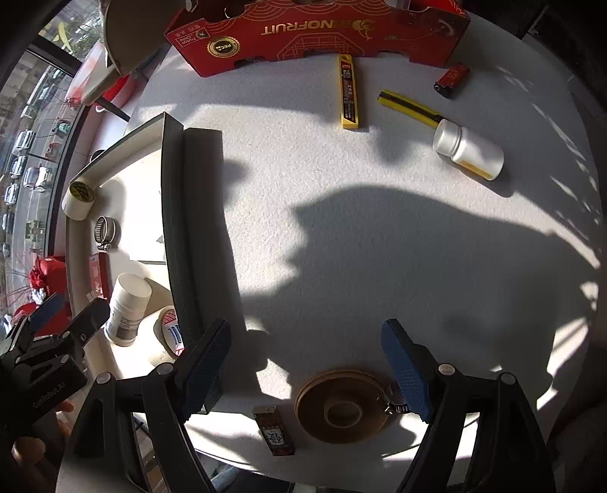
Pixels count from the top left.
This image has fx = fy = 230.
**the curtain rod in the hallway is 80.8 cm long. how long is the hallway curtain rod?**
80.8 cm

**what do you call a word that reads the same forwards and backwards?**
a palindrome

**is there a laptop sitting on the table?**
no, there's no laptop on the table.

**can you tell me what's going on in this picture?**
a gripper's black jaws reach over a sunlit white table with a red fruit box, a white bottle, a round brown lid-like object and a shallow tray holding tape rolls and other small items.

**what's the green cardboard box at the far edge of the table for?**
that box is red, not green; it looks like a fruit box

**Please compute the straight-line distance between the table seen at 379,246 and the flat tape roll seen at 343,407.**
~0.152 m

